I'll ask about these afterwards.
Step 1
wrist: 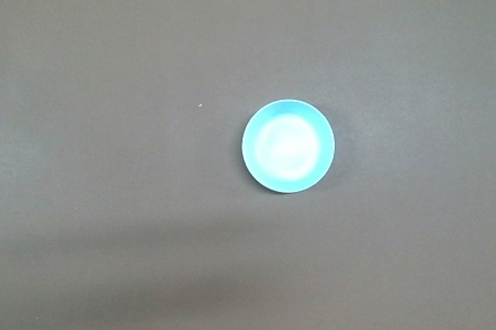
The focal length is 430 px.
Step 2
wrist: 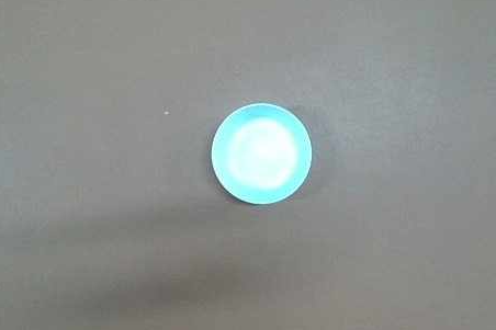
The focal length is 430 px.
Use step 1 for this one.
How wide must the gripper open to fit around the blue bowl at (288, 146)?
126 millimetres
